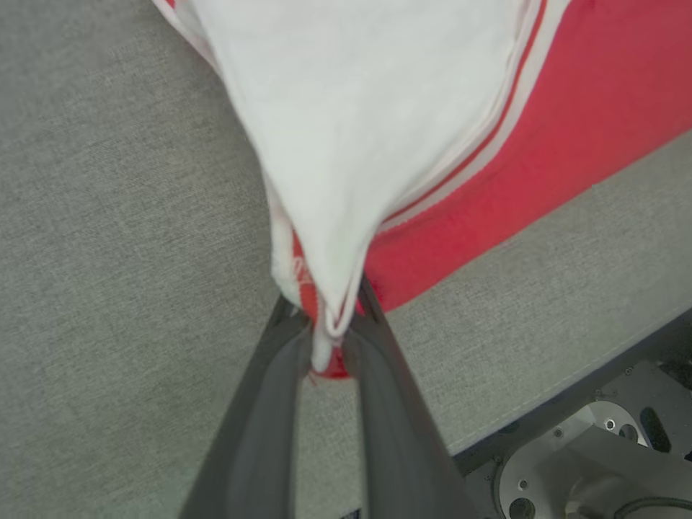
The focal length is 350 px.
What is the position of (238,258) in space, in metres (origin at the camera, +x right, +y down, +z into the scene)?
(-0.044, -0.001, 0.140)

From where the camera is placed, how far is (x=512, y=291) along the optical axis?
0.551 ft

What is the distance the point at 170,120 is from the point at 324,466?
159 millimetres

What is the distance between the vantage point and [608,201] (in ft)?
0.58

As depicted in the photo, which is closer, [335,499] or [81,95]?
[81,95]

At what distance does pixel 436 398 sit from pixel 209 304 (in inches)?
4.26

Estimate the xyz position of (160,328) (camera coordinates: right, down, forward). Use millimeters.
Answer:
(-74, 28, 134)

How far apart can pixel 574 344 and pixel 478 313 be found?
5.2 cm

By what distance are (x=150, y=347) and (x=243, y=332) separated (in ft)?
0.12

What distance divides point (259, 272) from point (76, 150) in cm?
8.8

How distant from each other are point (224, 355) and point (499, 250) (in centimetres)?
12.9

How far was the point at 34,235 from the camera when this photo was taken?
12.4cm

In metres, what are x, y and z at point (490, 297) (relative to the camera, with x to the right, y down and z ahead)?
(0.065, 0.017, 0.166)

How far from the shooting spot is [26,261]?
123 mm

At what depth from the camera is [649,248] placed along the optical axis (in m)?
0.18

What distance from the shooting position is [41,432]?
0.411 ft

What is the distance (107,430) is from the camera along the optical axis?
0.13 metres

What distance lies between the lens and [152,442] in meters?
0.14

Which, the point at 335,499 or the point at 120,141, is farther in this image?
the point at 335,499

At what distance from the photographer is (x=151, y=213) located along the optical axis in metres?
0.13

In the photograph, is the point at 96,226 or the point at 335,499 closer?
the point at 96,226
